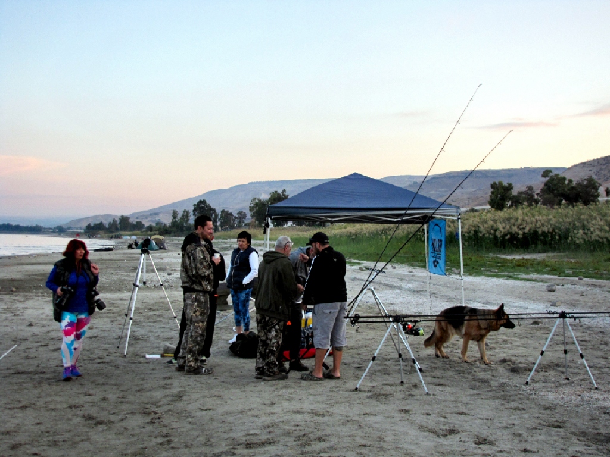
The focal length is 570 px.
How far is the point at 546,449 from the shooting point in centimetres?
465

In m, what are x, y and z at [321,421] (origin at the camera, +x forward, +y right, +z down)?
(5.34, 0.16, 1.81)

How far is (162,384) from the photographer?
6.92m

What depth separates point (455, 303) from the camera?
46.3 ft

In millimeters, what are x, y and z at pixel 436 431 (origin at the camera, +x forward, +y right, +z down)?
(5074, 1165, 1804)

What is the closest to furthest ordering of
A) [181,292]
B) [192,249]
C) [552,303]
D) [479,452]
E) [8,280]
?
[479,452] < [192,249] < [552,303] < [181,292] < [8,280]

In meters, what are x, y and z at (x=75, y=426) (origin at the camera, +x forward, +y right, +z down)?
(5.29, -2.12, 1.83)

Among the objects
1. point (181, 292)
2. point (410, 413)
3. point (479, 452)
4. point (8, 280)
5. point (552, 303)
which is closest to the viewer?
point (479, 452)

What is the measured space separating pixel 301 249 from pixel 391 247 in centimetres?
2397

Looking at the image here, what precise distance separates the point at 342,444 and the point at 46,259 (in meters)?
35.4

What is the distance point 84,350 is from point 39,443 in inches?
170

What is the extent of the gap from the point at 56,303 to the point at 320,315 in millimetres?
3216

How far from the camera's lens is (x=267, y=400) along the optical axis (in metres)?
6.15

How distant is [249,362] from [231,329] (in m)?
2.86

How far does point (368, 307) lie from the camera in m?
14.5

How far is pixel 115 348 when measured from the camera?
9266mm

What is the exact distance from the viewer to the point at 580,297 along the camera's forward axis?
13.8 meters

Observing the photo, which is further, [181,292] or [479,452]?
[181,292]

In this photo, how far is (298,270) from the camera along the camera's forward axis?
8422mm

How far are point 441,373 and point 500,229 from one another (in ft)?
69.6

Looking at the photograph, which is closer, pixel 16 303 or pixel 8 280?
pixel 16 303

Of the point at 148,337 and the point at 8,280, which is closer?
the point at 148,337

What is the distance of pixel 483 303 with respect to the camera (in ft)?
45.0
